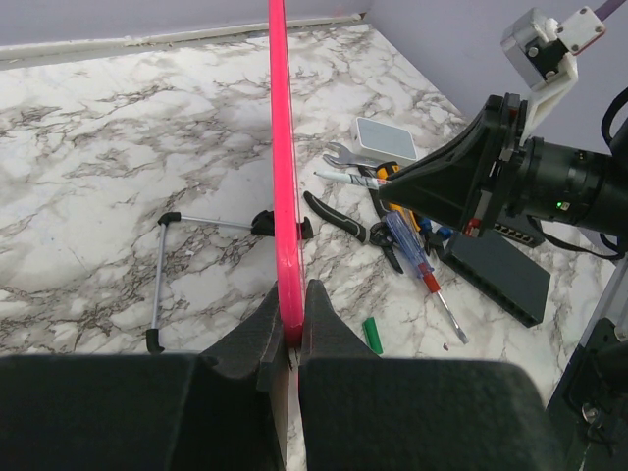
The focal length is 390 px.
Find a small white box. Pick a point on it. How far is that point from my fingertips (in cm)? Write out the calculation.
Where the fingertips would meet: pixel (299, 289), depth ≈ 14.9 cm
Small white box: pixel (385, 142), depth ≈ 59.9 cm
Forward = object depth − fingertip depth = 59.9 − 14.9 = 45.0 cm
Right of the fingertips ≈ 11.3 cm
Down from the fingertips ≈ -17.1 cm
Straight-line distance = √(forward² + right² + down²) = √(45.0² + 11.3² + (-17.1)²) = 49.4 cm
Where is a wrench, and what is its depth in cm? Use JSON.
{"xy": [347, 159], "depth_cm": 57.3}
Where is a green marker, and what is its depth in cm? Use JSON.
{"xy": [369, 326], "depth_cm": 43.4}
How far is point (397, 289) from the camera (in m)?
0.486
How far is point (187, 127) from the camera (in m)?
0.495
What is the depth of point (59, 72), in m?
0.464
